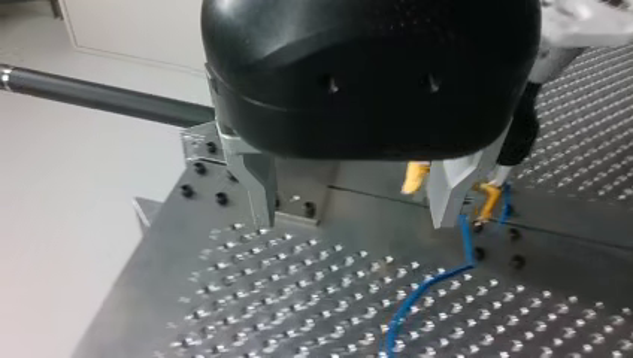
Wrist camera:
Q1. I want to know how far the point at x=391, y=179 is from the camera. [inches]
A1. Around 16.5 inches

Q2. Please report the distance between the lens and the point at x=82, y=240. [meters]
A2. Around 1.239 meters

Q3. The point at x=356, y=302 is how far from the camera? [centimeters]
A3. Around 31.8 centimeters

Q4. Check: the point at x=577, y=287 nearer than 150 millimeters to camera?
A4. Nope

